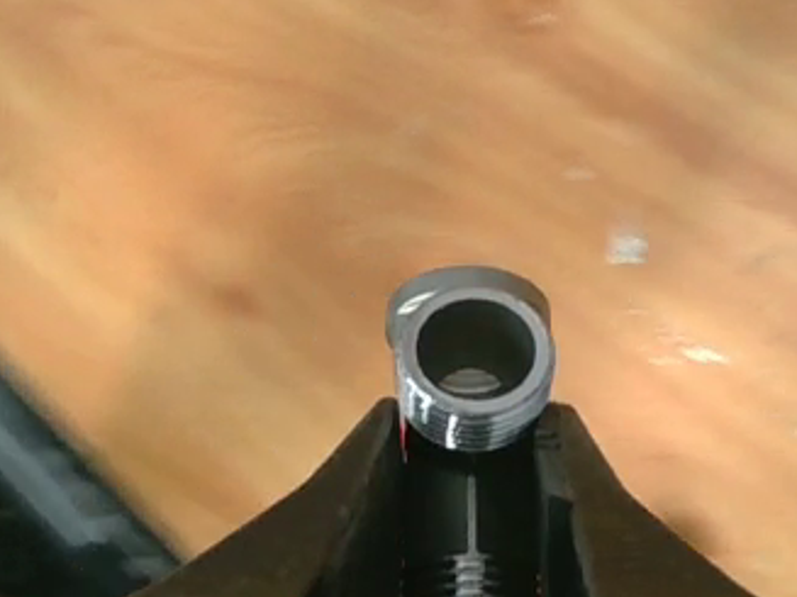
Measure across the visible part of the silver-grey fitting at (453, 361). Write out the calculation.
Real size ≈ 2.1 cm
Endpoints: (395, 371), (552, 346)
Size in pixels = √((552 − 395)² + (371 − 346)²) = 159 px
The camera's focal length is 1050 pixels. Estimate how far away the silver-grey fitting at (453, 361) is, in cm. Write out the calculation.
Distance = focal length × real size ÷ size in pixels = 1050 × 2.1 ÷ 159 = 13.9 cm
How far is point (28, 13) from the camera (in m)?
0.47
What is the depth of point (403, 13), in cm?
36.3
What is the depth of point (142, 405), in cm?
45.8
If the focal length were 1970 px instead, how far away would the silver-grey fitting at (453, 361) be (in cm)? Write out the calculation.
Distance = focal length × real size ÷ size in pixels = 1970 × 2.1 ÷ 159 = 26.0 cm
